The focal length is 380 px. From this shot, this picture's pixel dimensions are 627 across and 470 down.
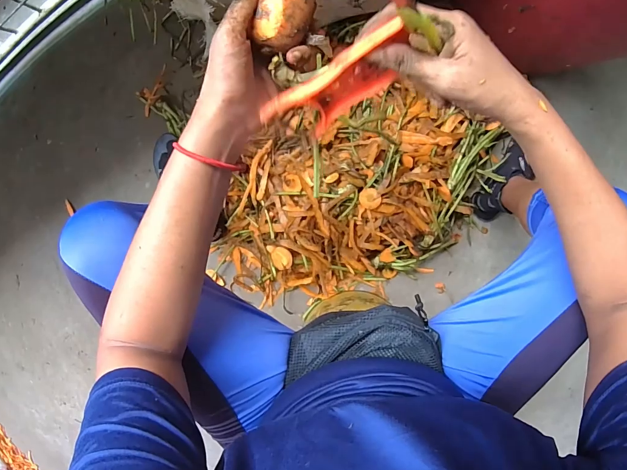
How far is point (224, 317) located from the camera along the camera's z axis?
0.42 meters

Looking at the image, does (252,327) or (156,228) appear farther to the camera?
(252,327)

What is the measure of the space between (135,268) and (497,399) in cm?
41.5

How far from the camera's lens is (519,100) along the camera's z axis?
227mm

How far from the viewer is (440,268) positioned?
32.64 inches

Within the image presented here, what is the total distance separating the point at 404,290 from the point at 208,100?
682 mm

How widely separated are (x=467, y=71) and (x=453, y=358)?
0.34 m

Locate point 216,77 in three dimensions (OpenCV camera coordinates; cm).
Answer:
(-7.1, -11.7, 25.3)

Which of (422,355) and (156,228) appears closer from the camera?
(156,228)

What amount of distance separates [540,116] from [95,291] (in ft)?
1.34

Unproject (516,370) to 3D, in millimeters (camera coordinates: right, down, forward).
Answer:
(233, 151, 360)

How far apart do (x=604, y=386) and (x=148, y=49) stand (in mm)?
996

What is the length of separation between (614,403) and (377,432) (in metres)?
0.17

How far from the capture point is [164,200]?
0.28 metres

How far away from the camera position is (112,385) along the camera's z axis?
0.22m

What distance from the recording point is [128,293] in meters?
0.27

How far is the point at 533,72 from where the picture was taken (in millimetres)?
689

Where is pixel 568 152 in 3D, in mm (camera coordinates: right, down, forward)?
(194, -67, 232)

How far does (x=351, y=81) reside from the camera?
0.869 feet

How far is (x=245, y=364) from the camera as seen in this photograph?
409 mm
